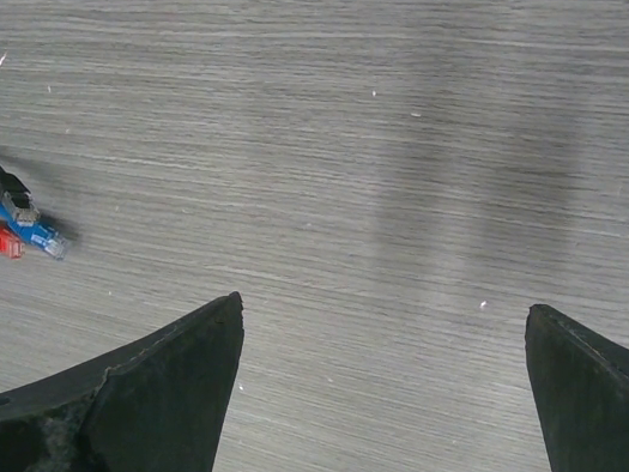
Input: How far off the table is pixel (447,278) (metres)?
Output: 0.000m
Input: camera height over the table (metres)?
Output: 0.231m
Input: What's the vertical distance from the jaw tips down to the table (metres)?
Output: 0.096m
